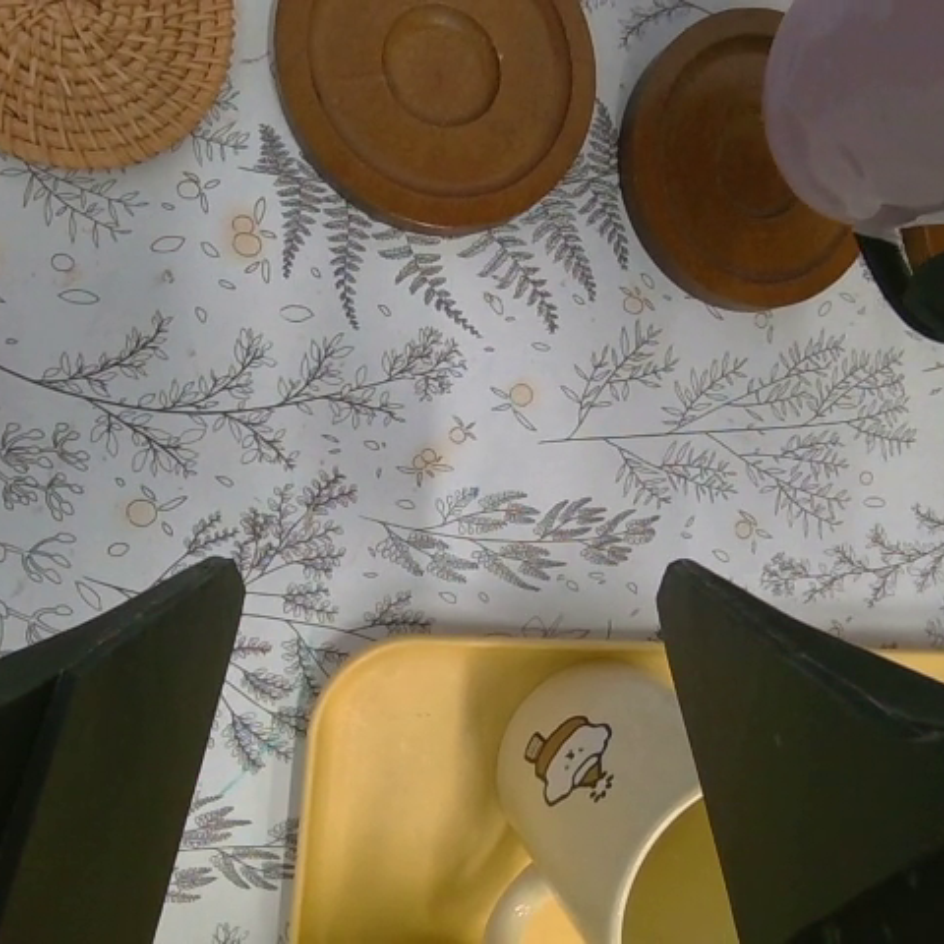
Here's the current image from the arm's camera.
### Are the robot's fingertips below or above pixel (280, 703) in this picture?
above

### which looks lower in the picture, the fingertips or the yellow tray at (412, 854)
the yellow tray at (412, 854)

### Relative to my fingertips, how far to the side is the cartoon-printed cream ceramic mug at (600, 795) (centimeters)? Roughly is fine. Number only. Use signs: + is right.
+4

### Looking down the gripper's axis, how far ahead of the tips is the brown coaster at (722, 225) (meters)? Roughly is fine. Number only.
0.17

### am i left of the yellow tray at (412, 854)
no

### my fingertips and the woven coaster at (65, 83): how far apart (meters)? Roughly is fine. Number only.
0.20

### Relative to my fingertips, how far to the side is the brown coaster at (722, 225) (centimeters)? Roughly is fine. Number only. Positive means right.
+10

